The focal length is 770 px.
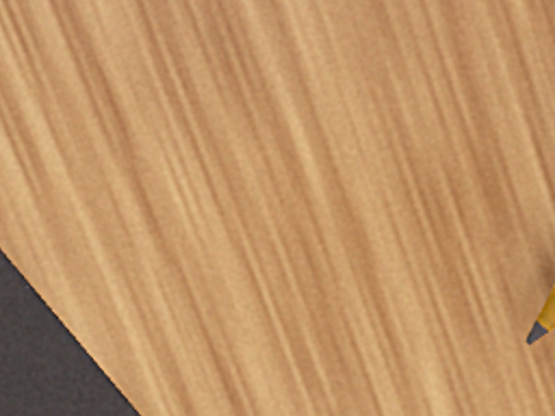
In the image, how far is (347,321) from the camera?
19.9cm

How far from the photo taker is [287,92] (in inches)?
7.76

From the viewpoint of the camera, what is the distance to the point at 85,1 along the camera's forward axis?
0.202 m

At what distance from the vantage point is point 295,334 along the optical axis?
0.201 meters

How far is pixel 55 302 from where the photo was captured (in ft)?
0.687

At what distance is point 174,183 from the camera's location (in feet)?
0.665

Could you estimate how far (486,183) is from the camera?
0.192 m
